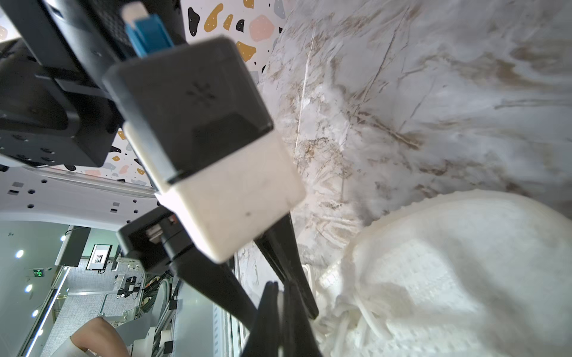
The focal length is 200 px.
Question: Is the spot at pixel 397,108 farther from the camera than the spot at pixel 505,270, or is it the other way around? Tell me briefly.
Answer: The spot at pixel 397,108 lies farther out.

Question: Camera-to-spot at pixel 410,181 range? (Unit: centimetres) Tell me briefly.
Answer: It's about 15.8 cm away.

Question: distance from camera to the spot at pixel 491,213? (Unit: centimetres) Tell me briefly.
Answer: The camera is 9.5 cm from the spot at pixel 491,213.

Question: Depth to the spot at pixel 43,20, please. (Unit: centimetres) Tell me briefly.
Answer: It's roughly 8.5 cm from the lens.

